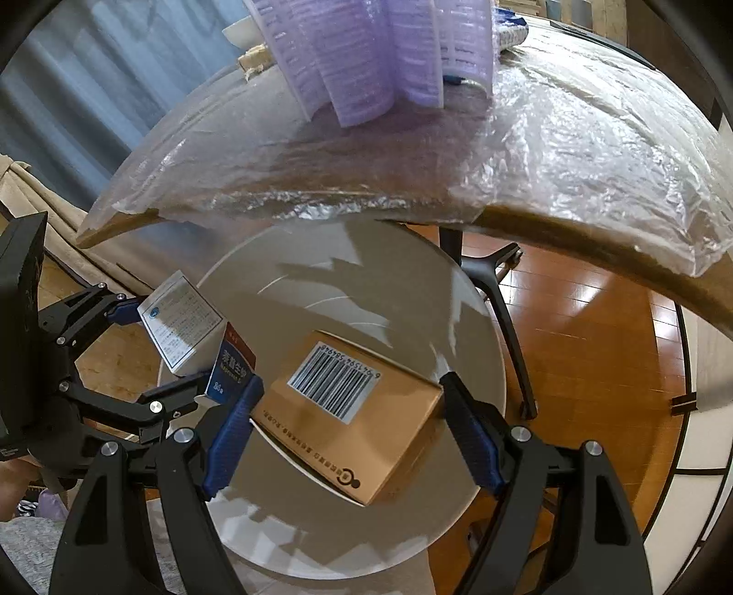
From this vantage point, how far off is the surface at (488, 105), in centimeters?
Its depth is about 8.2 cm.
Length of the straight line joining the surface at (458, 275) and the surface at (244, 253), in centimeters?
They're about 17.9 cm apart.
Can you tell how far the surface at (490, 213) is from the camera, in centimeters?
I'd estimate 6.4 cm.
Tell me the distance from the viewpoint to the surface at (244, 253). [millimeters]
Depth: 237 mm.
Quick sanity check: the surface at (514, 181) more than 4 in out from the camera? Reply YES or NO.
NO
